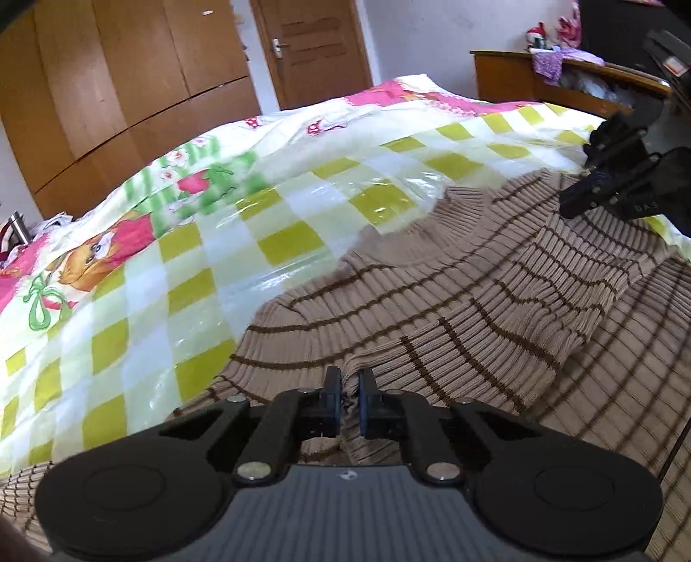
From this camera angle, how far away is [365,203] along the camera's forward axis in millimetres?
341

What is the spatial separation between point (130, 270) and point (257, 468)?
0.37 m

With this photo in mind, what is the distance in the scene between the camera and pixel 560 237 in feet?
0.75

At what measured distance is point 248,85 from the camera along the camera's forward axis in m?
1.64

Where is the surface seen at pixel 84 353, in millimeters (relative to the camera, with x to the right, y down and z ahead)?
(-284, 57, 255)

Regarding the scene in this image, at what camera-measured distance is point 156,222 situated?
0.39 metres

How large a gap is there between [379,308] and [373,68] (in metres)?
3.03

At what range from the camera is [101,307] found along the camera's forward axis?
11.74 inches

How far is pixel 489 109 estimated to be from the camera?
491 mm

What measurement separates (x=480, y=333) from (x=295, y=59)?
2.76 m

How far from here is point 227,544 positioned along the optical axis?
0.04 m

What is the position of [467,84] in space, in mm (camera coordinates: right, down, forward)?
(787, -1422, 1666)

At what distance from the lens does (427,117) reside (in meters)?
0.49

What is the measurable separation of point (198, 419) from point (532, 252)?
0.832ft

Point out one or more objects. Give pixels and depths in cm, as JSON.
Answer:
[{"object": "tan brown-striped ribbed sweater", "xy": [454, 294], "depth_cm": 22.6}]

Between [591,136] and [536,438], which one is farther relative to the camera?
[591,136]

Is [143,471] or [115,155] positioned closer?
[143,471]

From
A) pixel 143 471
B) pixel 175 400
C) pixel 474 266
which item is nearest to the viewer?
pixel 143 471
